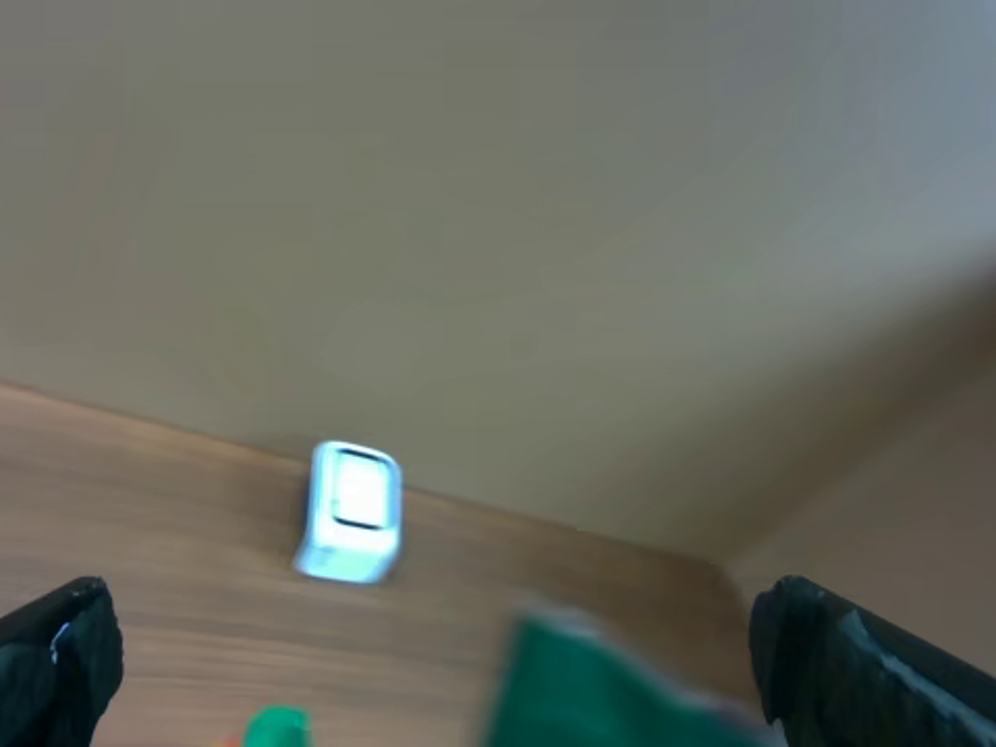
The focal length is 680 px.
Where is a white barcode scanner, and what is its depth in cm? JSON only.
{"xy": [353, 519], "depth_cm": 67.5}
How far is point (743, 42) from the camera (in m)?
0.54
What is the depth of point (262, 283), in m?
0.63
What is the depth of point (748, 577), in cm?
107.2
